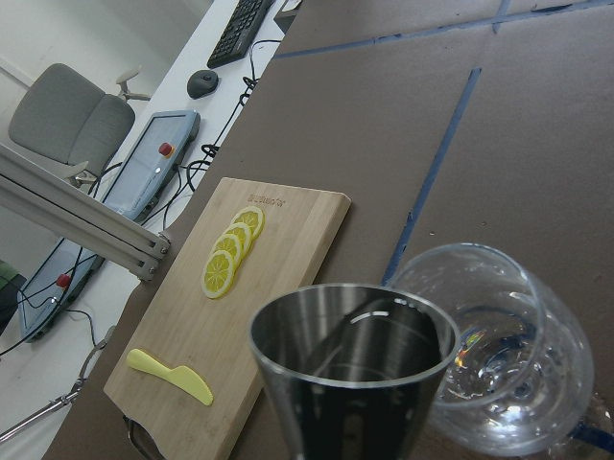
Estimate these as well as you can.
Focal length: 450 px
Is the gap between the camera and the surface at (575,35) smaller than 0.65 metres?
yes
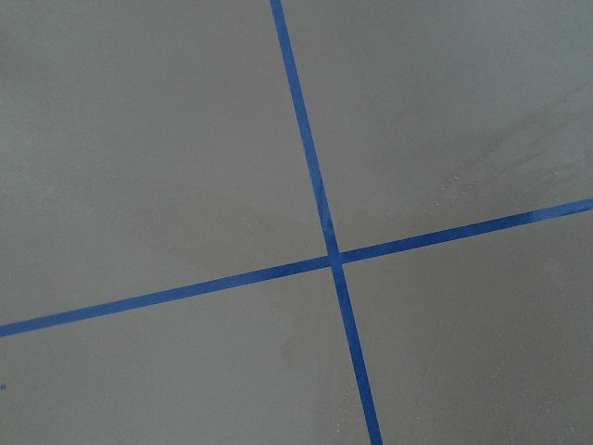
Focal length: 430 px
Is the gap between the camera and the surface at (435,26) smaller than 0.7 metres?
yes
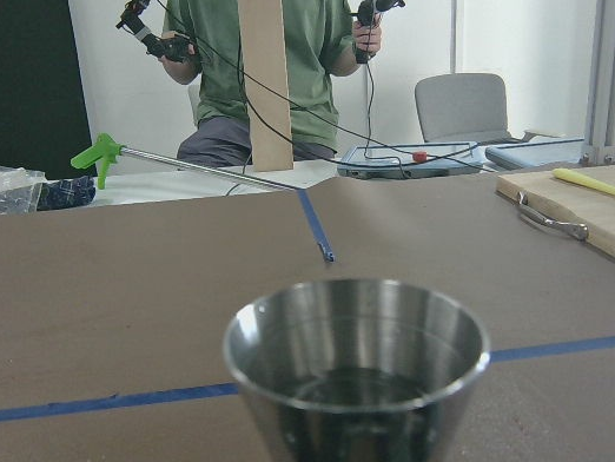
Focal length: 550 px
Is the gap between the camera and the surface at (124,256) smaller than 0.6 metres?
yes
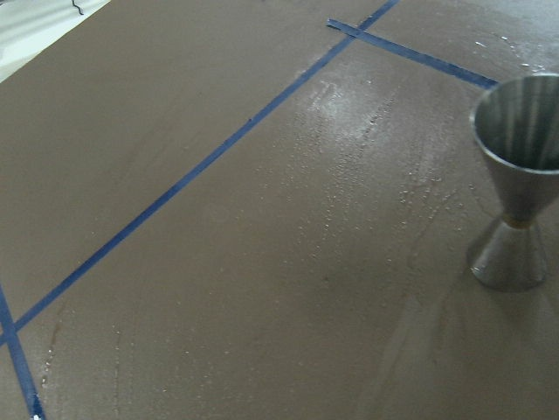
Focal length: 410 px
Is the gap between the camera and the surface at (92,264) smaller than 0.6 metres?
yes
